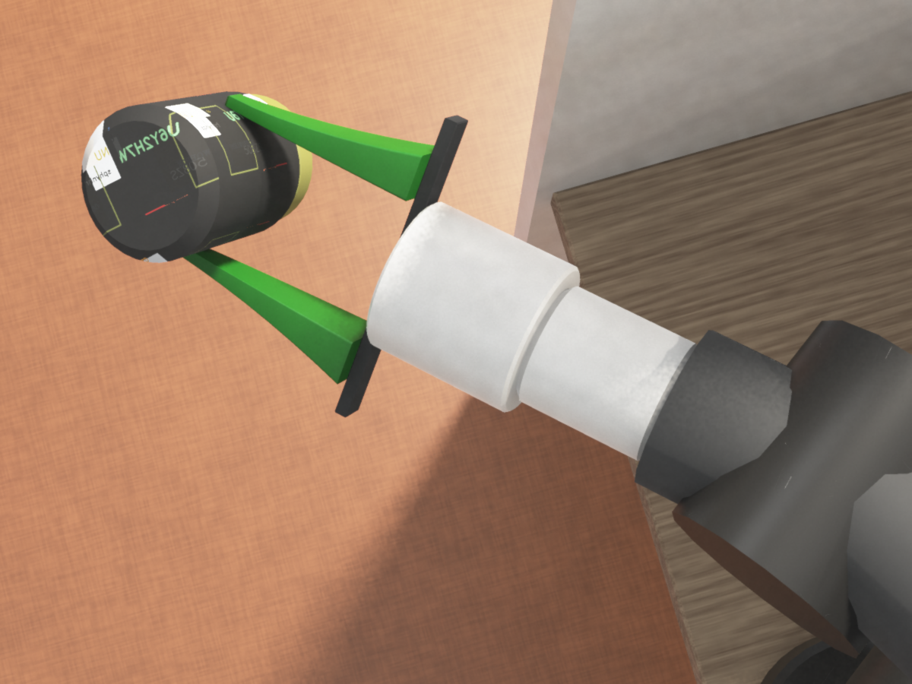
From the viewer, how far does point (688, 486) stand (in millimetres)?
629

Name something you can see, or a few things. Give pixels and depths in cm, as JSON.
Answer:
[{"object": "jar", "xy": [188, 176], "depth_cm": 65.4}]

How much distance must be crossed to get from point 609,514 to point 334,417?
0.299 m

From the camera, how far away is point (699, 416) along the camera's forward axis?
0.619m

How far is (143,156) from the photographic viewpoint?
660 mm

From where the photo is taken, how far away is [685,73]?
2.491 ft

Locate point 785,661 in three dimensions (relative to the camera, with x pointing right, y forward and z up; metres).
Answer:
(0.172, 0.871, -0.167)

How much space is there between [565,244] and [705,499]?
34.3cm

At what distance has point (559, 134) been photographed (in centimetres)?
80.5

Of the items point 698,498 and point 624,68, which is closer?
point 698,498

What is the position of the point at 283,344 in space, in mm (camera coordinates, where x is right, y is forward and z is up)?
(-178, 1727, -3)

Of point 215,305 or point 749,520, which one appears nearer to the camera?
point 749,520

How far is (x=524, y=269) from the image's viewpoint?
647 mm

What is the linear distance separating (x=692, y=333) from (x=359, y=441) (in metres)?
0.835

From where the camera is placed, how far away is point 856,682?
2.549 ft

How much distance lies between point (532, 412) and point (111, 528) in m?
0.446

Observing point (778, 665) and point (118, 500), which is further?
point (118, 500)

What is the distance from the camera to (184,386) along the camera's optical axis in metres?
1.721
